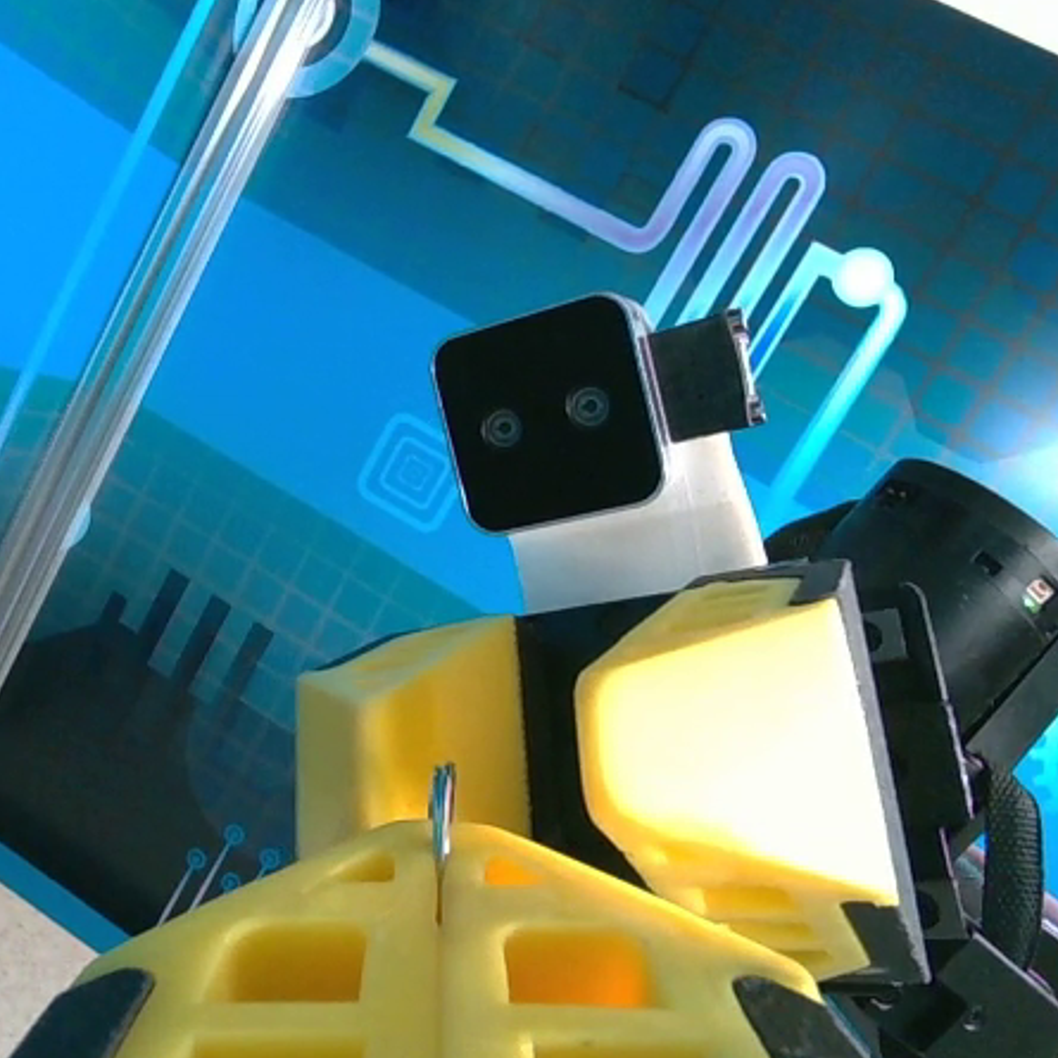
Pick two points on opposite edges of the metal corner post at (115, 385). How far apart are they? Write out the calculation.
Actual span ≈ 5.0 cm
Edges: (84, 370), (142, 398)
Apparent span = √((142 - 84)² + (398 - 370)²) = 64 px
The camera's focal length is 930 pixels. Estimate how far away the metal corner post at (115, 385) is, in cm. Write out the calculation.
Depth = focal length · actual span / apparent span = 930 · 5.0 / 64 = 72.7 cm
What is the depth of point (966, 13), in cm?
61.1
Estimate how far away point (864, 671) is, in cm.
11.8
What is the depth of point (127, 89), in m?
0.619
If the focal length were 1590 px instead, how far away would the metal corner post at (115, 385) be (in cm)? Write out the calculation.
Depth = focal length · actual span / apparent span = 1590 · 5.0 / 64 = 124.2 cm
